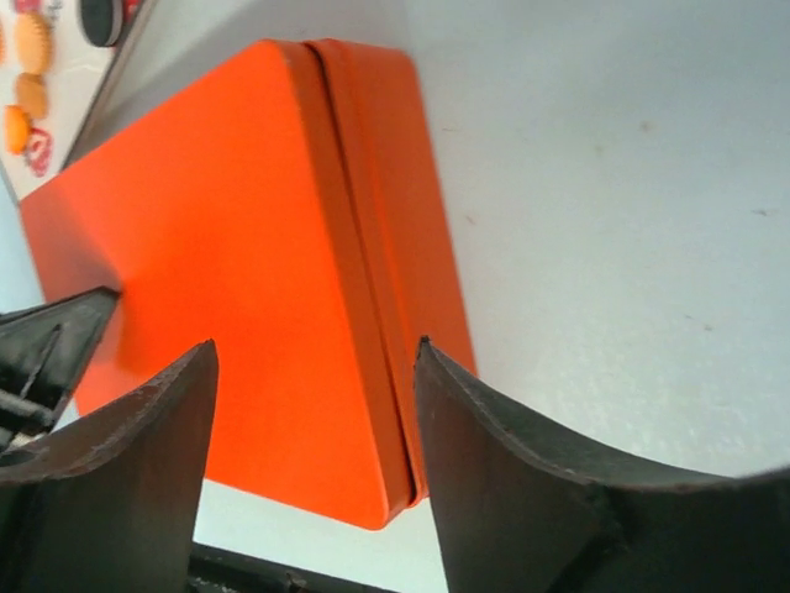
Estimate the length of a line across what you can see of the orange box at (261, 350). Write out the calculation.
Real size ≈ 19.5 cm
Opposite edges: (205, 76), (293, 504)
Apparent size = sqrt((293 - 205)^2 + (504 - 76)^2) = 437 px
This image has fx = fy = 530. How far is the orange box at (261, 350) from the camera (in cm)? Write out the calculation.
Depth = focal length * real size / apparent size = 530 * 19.5 / 437 = 23.6 cm
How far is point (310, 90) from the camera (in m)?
0.196
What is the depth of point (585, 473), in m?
0.068
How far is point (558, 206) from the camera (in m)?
0.213
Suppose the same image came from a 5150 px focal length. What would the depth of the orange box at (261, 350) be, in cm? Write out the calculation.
Depth = focal length * real size / apparent size = 5150 * 19.5 / 437 = 229.8 cm
